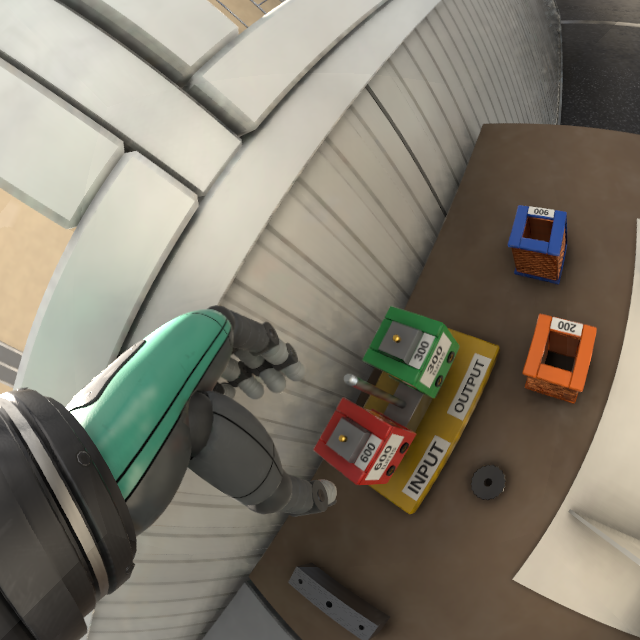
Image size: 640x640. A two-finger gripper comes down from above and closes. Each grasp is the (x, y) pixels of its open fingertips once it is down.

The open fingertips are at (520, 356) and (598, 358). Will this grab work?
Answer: Yes

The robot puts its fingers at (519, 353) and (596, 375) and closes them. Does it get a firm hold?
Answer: Yes

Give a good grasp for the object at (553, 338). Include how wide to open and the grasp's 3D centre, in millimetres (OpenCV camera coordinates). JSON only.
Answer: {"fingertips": [[521, 350], [596, 371]], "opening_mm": 81, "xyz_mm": [222, 38, 232]}

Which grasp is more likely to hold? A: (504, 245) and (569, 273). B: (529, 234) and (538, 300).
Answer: A

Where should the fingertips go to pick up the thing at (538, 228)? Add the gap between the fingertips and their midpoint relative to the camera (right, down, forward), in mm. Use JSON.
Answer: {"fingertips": [[506, 240], [574, 249]], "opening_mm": 84, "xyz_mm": [244, -83, 283]}

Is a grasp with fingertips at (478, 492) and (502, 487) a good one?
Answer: No

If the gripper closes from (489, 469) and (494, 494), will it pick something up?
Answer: No

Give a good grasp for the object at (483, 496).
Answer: [[480, 457], [498, 507]]

